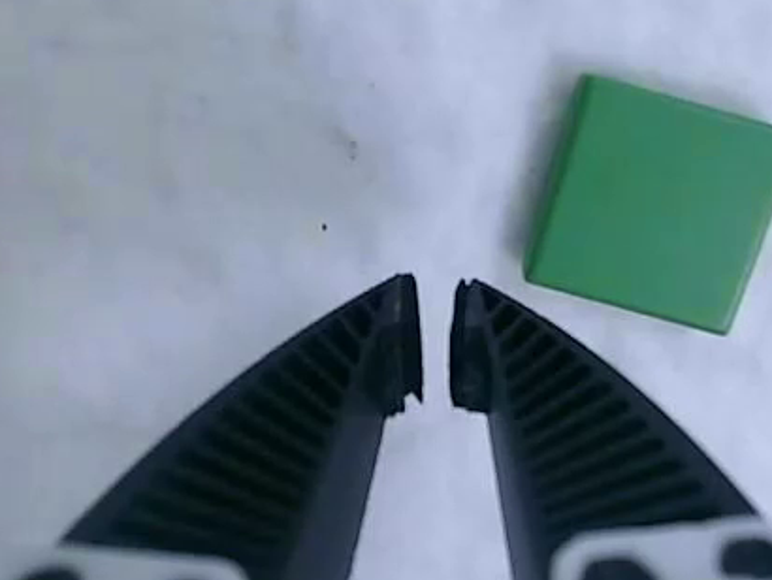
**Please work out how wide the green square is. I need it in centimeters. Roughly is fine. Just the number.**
4

